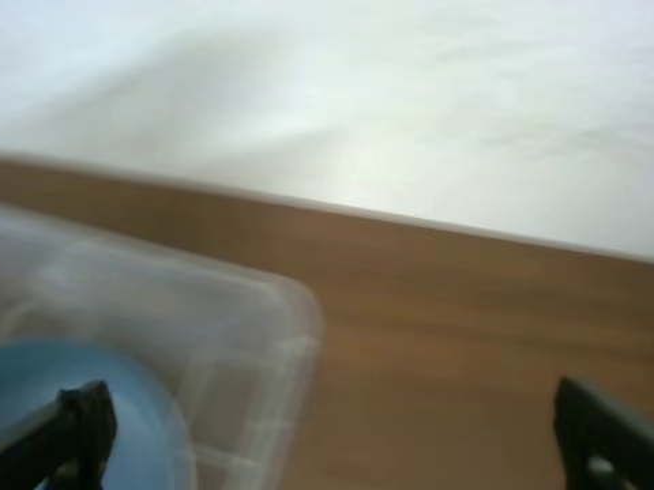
Question: Can you tell how far the blue bowl at column 14, row 409 is from the camera?
Answer: I'd estimate 29.8 cm.

Question: Give the depth of pixel column 0, row 135 relative to the camera.
Answer: Roughly 45.8 cm.

Question: Along the optical axis, what's the offset from pixel column 75, row 253 to pixel column 66, row 302?
Answer: Roughly 9.6 cm farther from the camera.

Question: Pixel column 448, row 438 — depth?
Answer: I'd say 33.3 cm.

Question: Estimate how far from the lens pixel column 192, row 383 is.
Answer: The depth is 34.3 cm.

